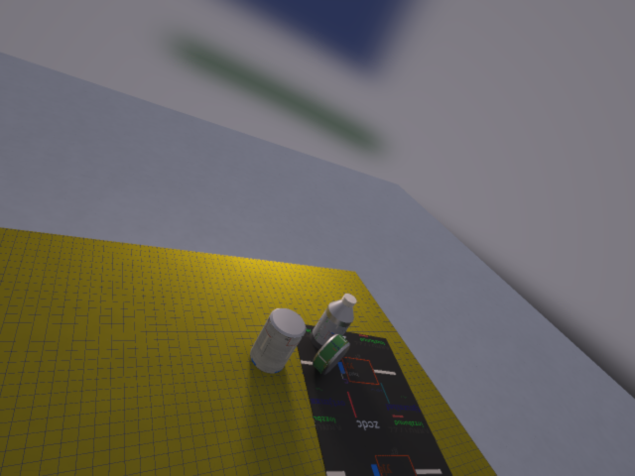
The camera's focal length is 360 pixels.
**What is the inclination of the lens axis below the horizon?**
About 25 deg

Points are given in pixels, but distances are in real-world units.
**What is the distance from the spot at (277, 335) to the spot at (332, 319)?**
About 16.5 centimetres

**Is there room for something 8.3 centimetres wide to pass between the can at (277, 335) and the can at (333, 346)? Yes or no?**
No

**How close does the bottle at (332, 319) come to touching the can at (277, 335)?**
About 9.3 centimetres

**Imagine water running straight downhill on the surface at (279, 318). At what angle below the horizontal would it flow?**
About 1 deg

